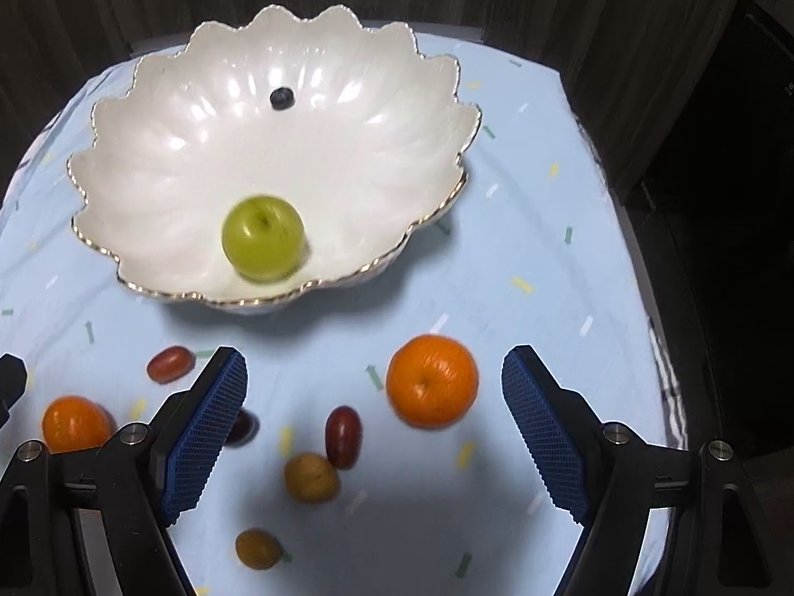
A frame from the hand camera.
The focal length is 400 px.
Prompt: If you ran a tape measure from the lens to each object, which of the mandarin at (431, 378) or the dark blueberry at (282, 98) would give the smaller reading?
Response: the mandarin

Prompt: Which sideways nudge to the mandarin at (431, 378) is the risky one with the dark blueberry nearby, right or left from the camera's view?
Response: left

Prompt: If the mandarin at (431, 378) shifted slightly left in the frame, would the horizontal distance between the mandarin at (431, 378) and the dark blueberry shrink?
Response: yes

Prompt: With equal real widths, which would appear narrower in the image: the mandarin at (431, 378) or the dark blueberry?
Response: the dark blueberry

